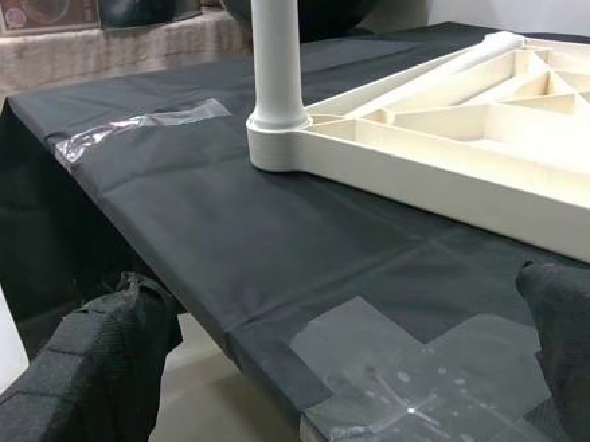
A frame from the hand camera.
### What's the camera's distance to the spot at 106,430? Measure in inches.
The depth is 2.9 inches.

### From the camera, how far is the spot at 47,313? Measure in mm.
Around 838 millimetres.

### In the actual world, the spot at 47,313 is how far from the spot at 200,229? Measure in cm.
approx 56.9 centimetres

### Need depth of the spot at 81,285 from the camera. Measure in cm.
Its depth is about 84.1 centimetres.

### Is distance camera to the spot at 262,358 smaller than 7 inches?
no

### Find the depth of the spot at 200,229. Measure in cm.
It's roughly 38.0 centimetres from the lens.

